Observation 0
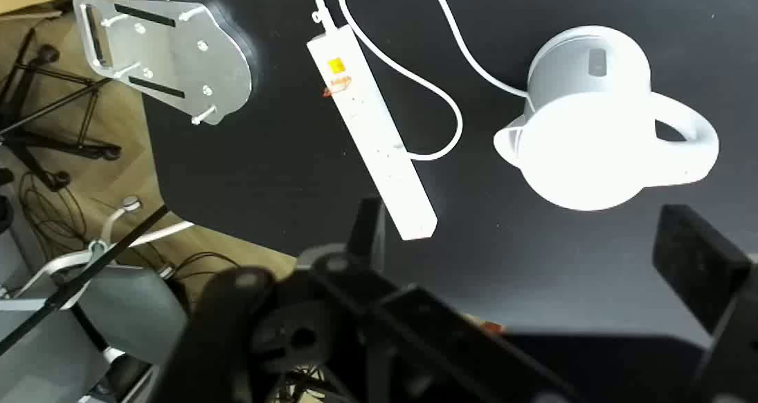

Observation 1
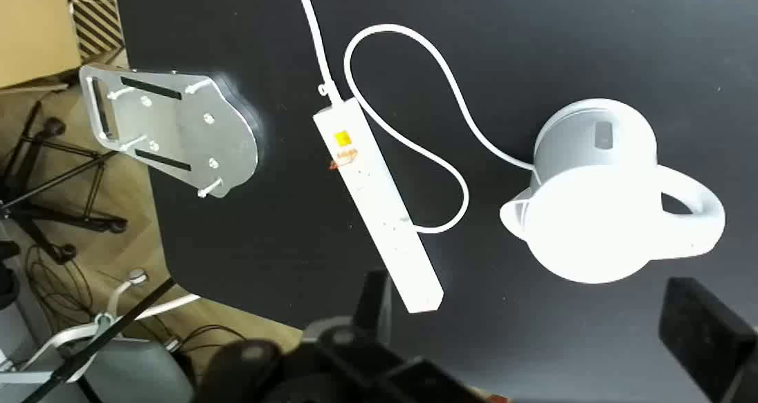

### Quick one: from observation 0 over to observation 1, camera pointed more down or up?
Up

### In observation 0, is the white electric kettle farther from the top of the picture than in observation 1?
No

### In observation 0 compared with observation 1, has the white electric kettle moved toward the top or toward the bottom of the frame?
Toward the top

